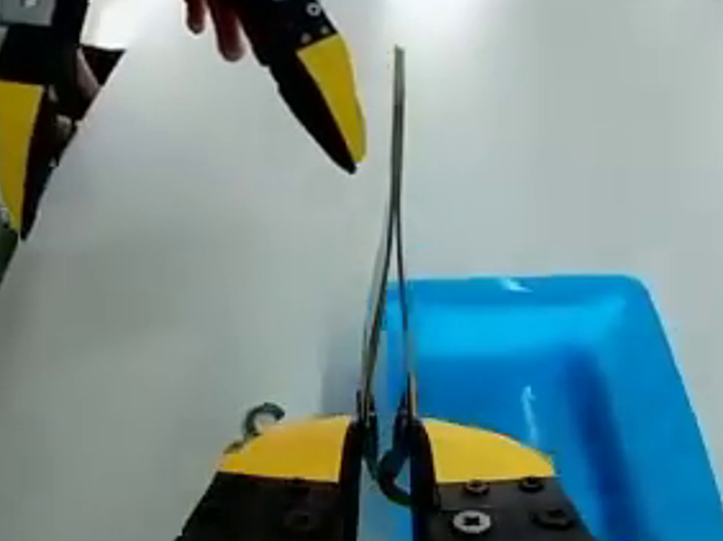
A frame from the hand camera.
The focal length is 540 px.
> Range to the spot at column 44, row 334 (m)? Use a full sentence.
The spot at column 44, row 334 is at a depth of 0.245m.
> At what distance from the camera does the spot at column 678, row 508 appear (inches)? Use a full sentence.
The spot at column 678, row 508 is at a depth of 7.1in.
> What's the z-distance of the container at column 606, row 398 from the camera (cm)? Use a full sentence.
The container at column 606, row 398 lies at roughly 23.9cm from the camera.
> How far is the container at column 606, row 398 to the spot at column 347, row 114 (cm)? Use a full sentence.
The distance of the container at column 606, row 398 from the spot at column 347, row 114 is about 17.9cm.
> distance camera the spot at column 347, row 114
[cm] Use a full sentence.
In camera coordinates, the spot at column 347, row 114 has a depth of 18.8cm.
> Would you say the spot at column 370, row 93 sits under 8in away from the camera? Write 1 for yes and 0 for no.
0
